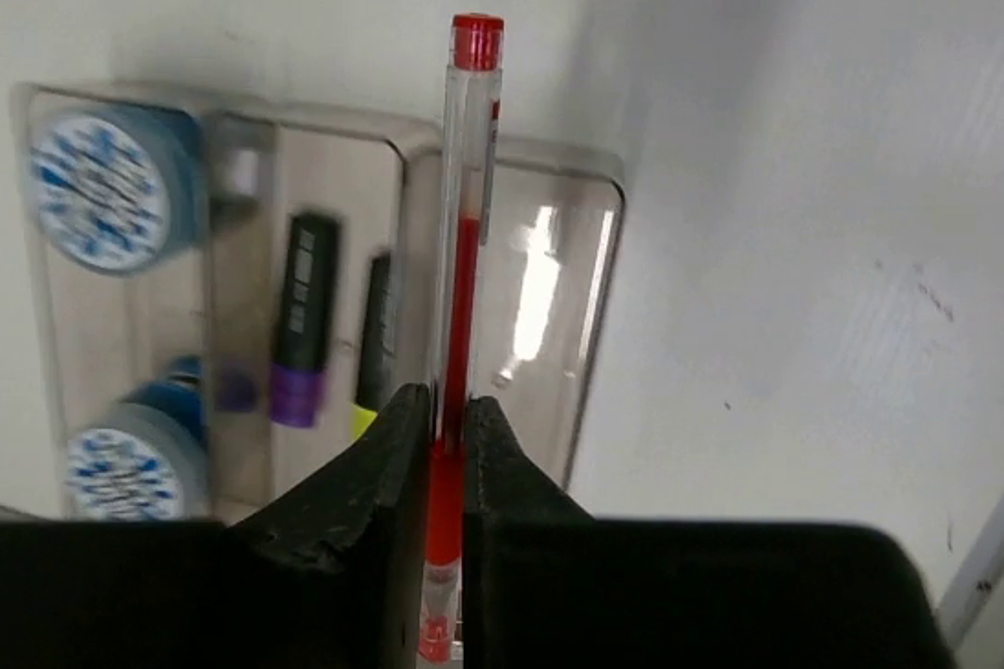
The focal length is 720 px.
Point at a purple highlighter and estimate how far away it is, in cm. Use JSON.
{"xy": [314, 241], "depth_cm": 32.7}
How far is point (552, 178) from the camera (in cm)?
30.4
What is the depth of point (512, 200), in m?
0.312
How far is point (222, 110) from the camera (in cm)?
31.8
